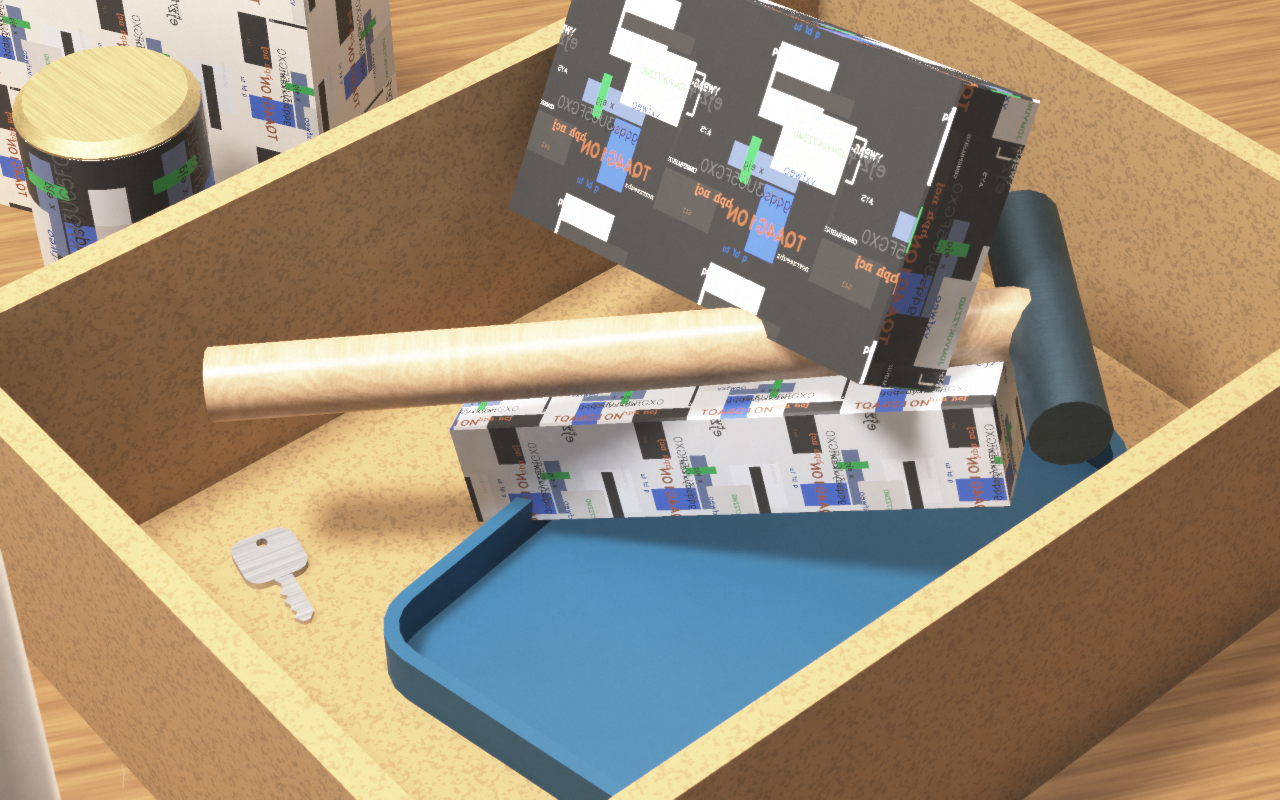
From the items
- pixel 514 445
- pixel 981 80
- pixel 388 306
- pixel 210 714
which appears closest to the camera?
pixel 210 714

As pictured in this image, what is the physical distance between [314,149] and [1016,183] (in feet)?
0.884

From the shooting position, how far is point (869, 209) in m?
0.804

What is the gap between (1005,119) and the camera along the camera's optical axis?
80.1cm

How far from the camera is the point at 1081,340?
816mm

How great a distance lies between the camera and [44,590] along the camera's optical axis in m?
0.813

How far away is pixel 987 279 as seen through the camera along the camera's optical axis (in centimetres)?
100.6

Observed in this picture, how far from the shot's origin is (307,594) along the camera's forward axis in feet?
2.900

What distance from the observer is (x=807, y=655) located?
85.7cm

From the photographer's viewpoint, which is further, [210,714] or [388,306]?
[388,306]

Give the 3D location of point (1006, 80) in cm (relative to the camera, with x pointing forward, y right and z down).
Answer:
(94.6, 13.5, -11.8)

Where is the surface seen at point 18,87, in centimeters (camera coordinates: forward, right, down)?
(100.3, -24.3, -12.2)

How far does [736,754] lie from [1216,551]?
0.708 ft

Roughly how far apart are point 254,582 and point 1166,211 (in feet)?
1.137

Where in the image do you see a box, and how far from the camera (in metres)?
(778, 174), 0.832 metres

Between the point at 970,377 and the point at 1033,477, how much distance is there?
3.84 inches

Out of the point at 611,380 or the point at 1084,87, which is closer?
the point at 611,380

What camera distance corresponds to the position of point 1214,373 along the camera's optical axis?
3.049 ft
